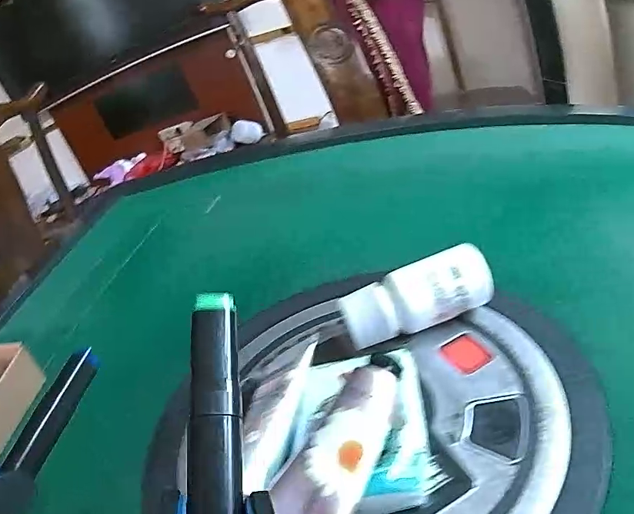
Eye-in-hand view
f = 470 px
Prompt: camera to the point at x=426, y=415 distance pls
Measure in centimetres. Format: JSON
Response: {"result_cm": 21.1}

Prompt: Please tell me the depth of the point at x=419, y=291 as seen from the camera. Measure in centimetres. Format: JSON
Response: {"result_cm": 24.1}

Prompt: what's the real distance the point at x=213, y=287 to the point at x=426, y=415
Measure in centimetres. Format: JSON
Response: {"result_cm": 20.5}

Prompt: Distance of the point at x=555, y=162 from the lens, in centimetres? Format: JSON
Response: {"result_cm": 40.1}

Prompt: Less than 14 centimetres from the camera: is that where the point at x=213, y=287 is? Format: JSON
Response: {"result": false}

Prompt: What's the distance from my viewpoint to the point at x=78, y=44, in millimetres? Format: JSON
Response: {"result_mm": 1893}

